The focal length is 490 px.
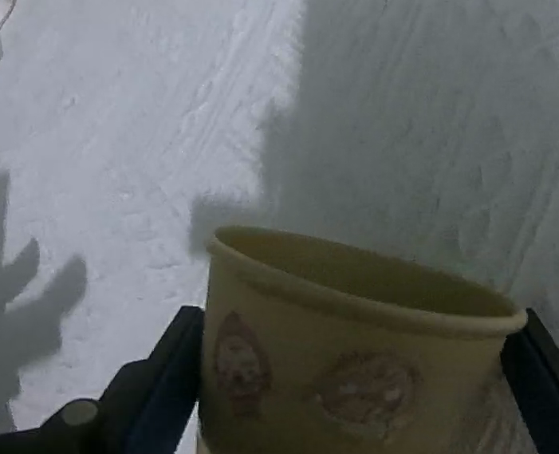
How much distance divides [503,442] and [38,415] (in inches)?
9.99

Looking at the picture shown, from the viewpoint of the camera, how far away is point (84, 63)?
0.298m

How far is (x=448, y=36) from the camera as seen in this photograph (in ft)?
0.489

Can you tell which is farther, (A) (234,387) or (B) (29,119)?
(B) (29,119)

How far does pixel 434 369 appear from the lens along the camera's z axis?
0.079 meters

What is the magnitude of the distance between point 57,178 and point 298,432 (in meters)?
0.253

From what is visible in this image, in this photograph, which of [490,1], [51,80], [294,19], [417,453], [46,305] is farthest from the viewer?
[51,80]

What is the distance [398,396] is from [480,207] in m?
0.076

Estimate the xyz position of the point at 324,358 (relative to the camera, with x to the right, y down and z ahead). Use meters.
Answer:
(0.007, 0.021, 0.077)

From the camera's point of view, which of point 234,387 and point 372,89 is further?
point 372,89

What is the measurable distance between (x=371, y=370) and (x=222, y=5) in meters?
0.203

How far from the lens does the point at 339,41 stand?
0.578 feet

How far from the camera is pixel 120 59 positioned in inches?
10.64

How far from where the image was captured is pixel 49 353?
254 millimetres

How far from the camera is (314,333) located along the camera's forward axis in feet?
0.252

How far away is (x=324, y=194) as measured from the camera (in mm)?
166

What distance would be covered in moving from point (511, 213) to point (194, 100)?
0.488 ft

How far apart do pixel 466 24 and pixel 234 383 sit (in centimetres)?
13.3

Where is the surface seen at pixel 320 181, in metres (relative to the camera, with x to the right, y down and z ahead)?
(0.014, -0.016, 0.168)

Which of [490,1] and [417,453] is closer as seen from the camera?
[417,453]

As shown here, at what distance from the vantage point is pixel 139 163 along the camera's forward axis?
23.3 cm

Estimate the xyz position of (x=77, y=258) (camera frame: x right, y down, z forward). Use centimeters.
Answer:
(-11.0, 1.8, 25.0)

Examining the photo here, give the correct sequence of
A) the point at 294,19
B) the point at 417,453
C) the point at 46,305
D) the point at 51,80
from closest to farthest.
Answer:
the point at 417,453 → the point at 294,19 → the point at 46,305 → the point at 51,80
